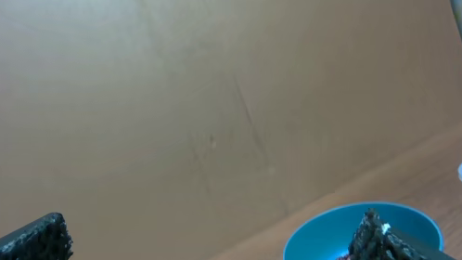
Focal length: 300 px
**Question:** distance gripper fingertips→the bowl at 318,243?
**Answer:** 36.9 centimetres away.

